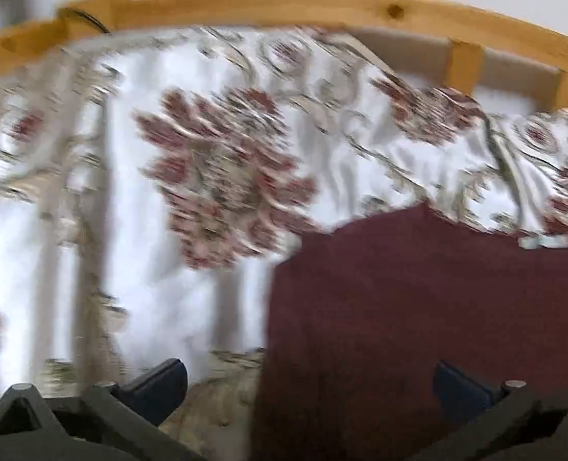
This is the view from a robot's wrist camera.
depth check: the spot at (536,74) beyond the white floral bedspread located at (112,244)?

yes

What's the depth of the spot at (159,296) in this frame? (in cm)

21.0 cm

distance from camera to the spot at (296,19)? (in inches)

17.2 in

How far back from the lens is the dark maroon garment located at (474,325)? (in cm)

21.6 cm

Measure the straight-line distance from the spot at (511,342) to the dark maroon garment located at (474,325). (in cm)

2.8 cm

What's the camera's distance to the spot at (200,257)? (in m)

0.240 m

